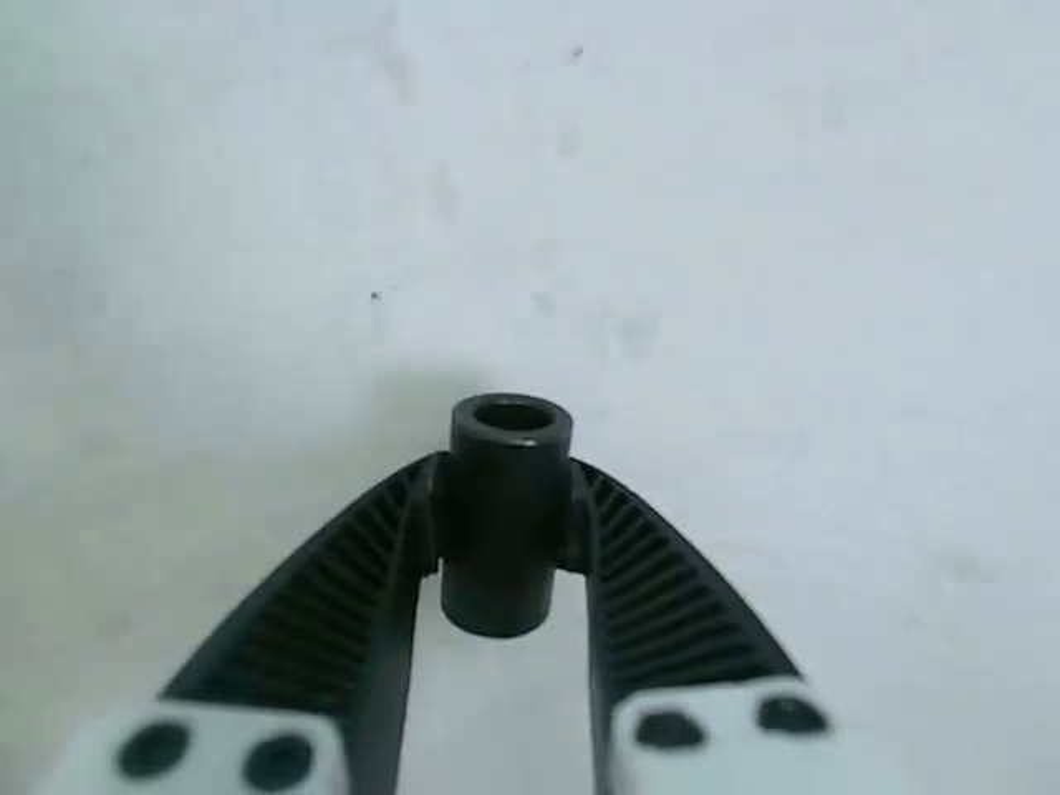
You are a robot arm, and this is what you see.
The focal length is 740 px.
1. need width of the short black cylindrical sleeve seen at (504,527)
2.2 cm
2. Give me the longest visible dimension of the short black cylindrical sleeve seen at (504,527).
4.2 cm
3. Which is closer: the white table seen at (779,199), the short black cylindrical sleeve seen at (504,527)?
The short black cylindrical sleeve
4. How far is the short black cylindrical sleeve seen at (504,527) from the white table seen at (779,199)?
8.4 cm
